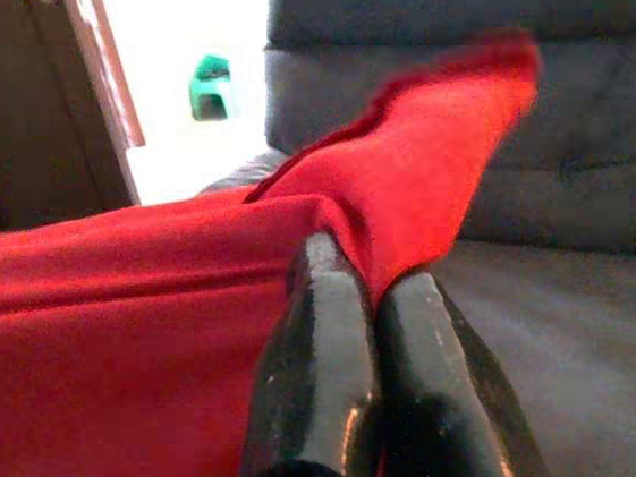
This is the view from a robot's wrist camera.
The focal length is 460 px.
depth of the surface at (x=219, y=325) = 0.10 metres
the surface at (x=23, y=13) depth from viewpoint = 0.93 metres
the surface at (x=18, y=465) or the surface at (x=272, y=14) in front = the surface at (x=18, y=465)
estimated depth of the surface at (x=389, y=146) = 0.10 metres
